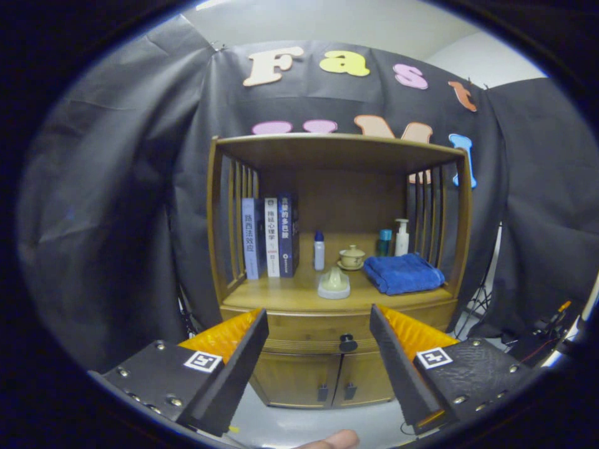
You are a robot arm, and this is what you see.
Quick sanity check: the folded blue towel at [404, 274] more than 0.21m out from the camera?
yes
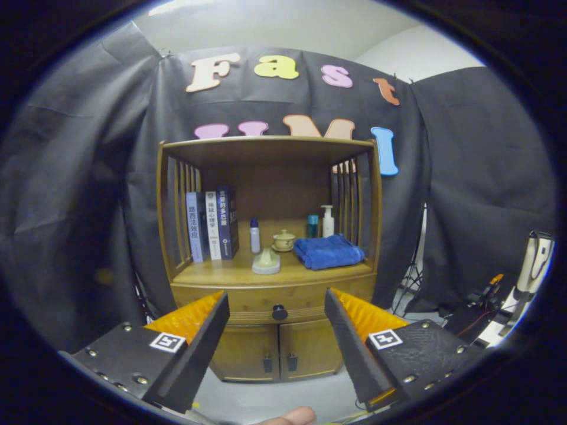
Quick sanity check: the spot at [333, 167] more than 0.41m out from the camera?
yes
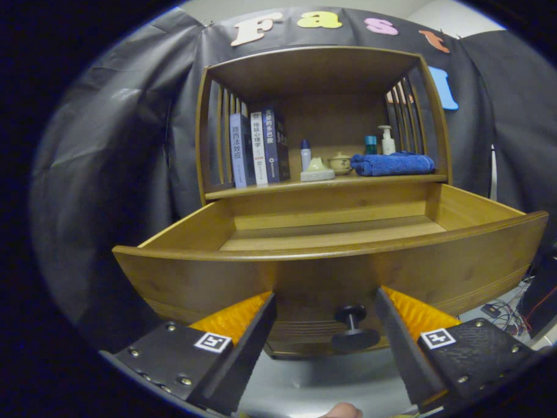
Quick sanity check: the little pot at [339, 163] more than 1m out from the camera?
no
